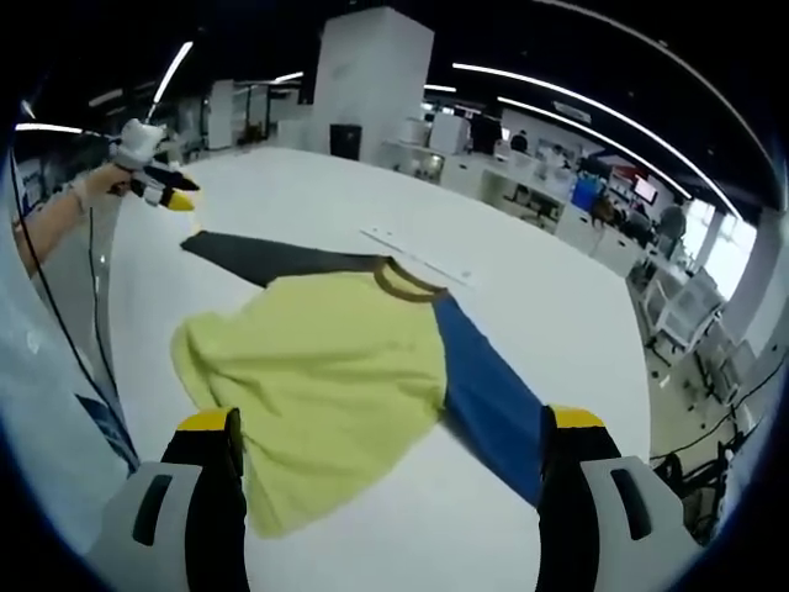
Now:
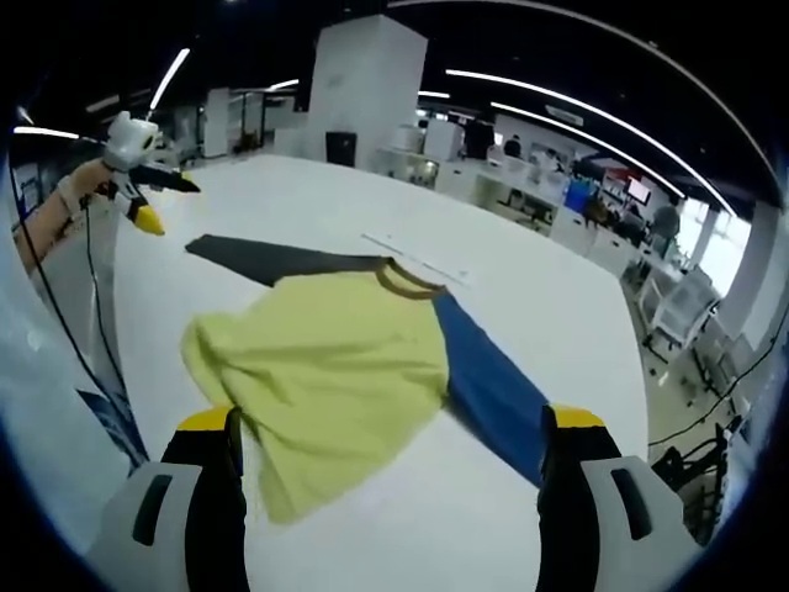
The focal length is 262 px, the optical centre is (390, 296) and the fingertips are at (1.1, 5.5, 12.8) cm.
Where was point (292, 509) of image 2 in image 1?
[279, 524]
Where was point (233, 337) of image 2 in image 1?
[222, 344]
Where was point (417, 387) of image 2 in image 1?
[412, 400]
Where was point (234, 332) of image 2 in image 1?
[224, 338]
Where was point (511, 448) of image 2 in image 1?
[507, 465]
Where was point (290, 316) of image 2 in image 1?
[282, 320]
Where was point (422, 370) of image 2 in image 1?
[418, 381]
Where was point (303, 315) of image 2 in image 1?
[296, 319]
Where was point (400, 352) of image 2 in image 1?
[395, 361]
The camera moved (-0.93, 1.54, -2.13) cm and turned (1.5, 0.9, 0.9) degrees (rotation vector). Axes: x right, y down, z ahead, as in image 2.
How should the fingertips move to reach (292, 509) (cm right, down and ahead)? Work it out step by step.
Match in image 1: (279, 524)
Lens distortion: too large to triangulate
Depth: about 16.3 cm
Right of the camera: about -8.7 cm
Down from the camera: about 19.1 cm
Offset = (right, down, depth) - fingertips = (-8.7, 19.1, 16.3) - (1.1, 5.5, 12.8) = (-9.8, 13.6, 3.5) cm
Between the fingers? no
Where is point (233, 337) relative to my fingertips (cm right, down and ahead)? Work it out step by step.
Match in image 1: (222, 344)
Lens distortion: too large to triangulate
Depth: about 28.3 cm
Right of the camera: about -19.6 cm
Down from the camera: about 5.2 cm
Offset = (right, down, depth) - fingertips = (-19.6, 5.2, 28.3) - (1.1, 5.5, 12.8) = (-20.7, -0.3, 15.5) cm
Between the fingers? no
